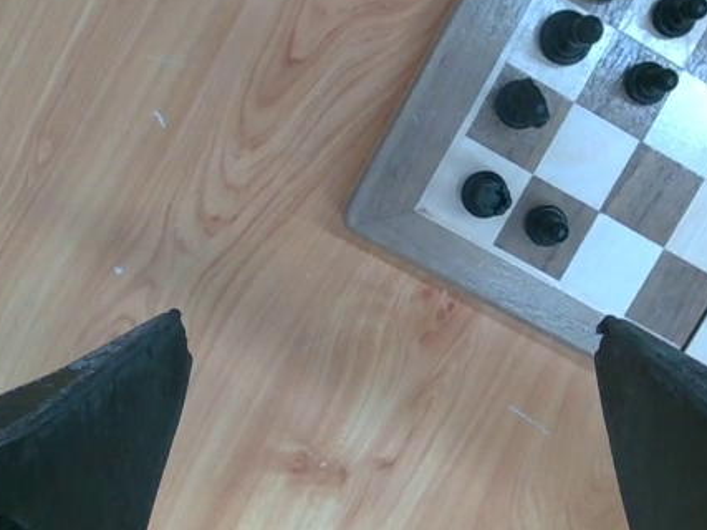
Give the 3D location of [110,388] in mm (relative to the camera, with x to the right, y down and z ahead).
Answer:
(-36, 18, 110)

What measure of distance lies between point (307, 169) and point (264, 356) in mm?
81

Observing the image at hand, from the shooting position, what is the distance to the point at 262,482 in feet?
1.040

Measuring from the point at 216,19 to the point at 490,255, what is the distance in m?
0.141

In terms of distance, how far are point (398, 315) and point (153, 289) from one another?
0.102 meters

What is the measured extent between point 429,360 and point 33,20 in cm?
20.8

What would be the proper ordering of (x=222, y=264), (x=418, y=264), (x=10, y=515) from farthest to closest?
(x=222, y=264), (x=418, y=264), (x=10, y=515)

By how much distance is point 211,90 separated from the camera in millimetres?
286

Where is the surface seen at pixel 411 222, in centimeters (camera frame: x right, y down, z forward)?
(2.2, -1.6, 27.0)

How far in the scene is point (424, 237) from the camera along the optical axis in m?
0.271

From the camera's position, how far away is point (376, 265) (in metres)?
0.299

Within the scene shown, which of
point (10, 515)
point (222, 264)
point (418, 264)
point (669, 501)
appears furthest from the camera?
point (222, 264)

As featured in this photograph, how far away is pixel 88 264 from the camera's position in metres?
0.299

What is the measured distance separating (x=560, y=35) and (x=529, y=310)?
0.337ft

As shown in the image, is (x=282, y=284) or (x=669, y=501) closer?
(x=669, y=501)

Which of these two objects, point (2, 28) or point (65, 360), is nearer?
point (2, 28)

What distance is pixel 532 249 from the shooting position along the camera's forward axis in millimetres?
271

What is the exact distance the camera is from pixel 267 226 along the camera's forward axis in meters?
0.296

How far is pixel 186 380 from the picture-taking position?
0.153 m

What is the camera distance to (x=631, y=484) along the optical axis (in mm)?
125

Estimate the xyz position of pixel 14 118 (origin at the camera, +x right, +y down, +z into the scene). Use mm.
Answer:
(-133, -58, 288)

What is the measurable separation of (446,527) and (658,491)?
223 mm

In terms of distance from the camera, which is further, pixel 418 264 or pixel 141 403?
pixel 418 264
